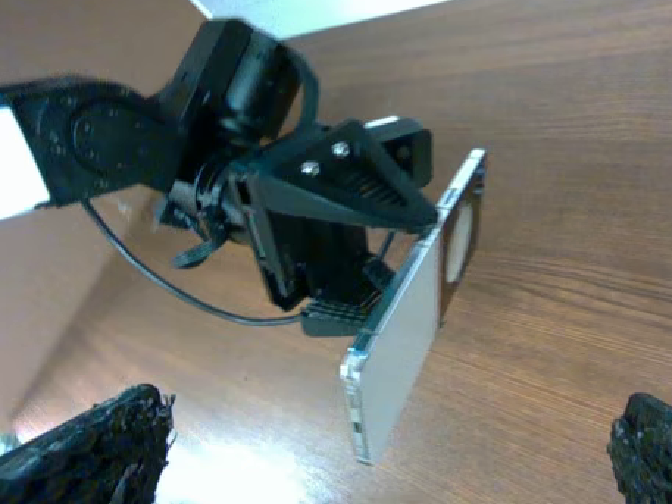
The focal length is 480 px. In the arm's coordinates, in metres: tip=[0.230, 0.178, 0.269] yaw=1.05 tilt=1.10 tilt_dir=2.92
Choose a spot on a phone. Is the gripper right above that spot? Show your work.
Phone: pixel (385, 357)
Where the gripper would land: below the picture
Offset right in the picture ≈ -0.044 m
Offset up in the picture ≈ 0.040 m
Picture right, in the arm's axes = (cos(yaw), sin(yaw)) = (cos(1.05), sin(1.05)) = (0.498, 0.867)
Picture up, in the arm's axes = (-sin(yaw), cos(yaw)) = (-0.867, 0.498)
Move = offset right · picture right + offset up · picture up = -0.044 · (0.498, 0.867) + 0.040 · (-0.867, 0.498) = (-0.057, -0.018) m
Target = tip + move = (0.230, 0.178) + (-0.057, -0.018) = (0.173, 0.160) m
Distance to move = √((-0.057)² + (-0.018)²) = 0.060 m
Lined up (within 0.02 m)? 0.060 ≥ 0.02, so no
